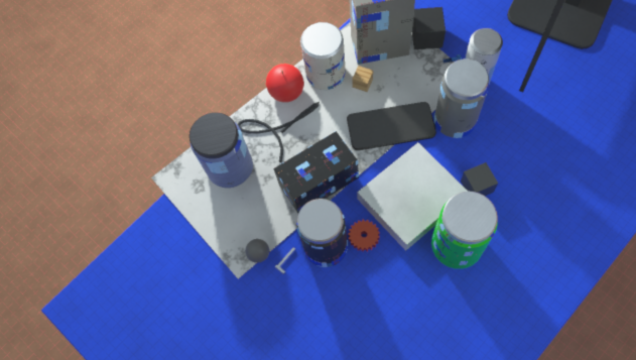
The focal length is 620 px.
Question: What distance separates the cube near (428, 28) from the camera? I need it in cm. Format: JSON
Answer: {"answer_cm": 112.3}

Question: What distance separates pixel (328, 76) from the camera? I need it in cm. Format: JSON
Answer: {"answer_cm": 110.4}

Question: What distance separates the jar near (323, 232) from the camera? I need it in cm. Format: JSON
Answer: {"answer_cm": 90.0}

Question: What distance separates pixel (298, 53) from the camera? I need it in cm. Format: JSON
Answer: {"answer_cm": 191.1}

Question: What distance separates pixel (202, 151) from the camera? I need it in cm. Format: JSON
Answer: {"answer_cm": 97.1}

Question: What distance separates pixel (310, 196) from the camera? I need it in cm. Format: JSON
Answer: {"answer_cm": 101.8}

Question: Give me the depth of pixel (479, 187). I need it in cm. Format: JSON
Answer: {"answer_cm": 101.3}

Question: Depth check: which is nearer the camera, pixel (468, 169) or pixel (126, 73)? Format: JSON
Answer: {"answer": "pixel (468, 169)"}

